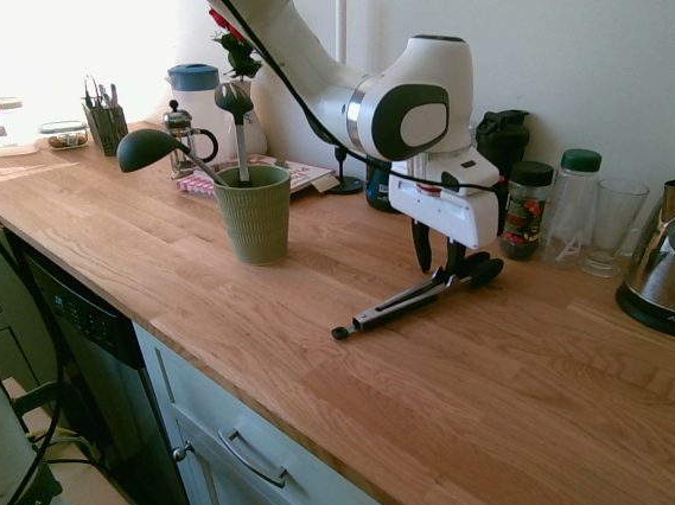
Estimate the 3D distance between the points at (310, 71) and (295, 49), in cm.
3.3
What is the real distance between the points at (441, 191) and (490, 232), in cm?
8.4
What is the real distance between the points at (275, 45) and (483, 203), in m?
0.306
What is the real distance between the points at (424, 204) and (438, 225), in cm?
3.9
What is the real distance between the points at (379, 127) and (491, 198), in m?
0.183
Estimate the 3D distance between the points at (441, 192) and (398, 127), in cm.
13.7
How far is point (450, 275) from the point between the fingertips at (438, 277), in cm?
4.8
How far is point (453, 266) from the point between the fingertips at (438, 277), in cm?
6.2
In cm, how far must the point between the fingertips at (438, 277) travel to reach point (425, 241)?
6.4
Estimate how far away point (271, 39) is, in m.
0.495
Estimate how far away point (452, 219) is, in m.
0.644
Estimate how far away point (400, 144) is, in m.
0.527
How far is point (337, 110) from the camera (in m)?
0.559
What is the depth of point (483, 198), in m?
0.599
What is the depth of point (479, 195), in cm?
60.0
